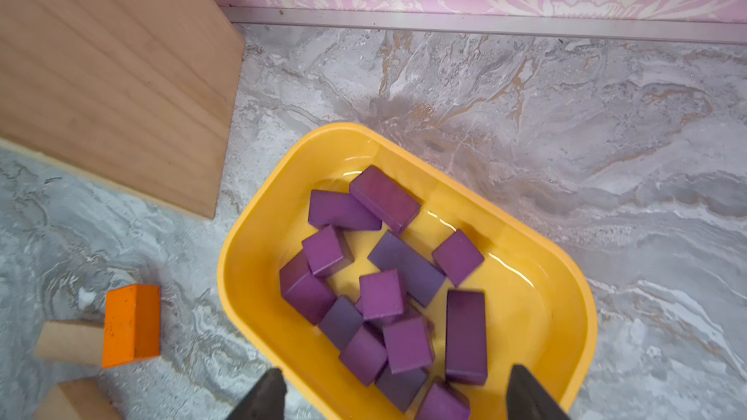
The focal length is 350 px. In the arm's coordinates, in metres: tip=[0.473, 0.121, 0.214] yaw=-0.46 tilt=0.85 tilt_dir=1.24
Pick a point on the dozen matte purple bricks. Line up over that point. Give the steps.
Dozen matte purple bricks: at (404, 304)
Going straight down, the gripper lands at: (425, 358)
Offset right in the image ≈ -0.014 m
Offset up in the image ≈ 0.033 m
Image right, in the arm's axes = (cos(yaw), sin(yaw)) = (cos(-0.46), sin(-0.46)) = (0.896, -0.444)
Image up, in the arm's axes = (-sin(yaw), cos(yaw)) = (0.444, 0.896)
Move = offset right × image right + offset up × image up = -0.014 × (0.896, -0.444) + 0.033 × (0.444, 0.896) = (0.002, 0.036) m
Goal = tip + move = (0.473, 0.121) + (0.002, 0.036) = (0.475, 0.157) m
Length of the move = √(0.002² + 0.036²) = 0.036 m
Lined up before the move (within 0.02 m)? 0.036 ≥ 0.02, so no
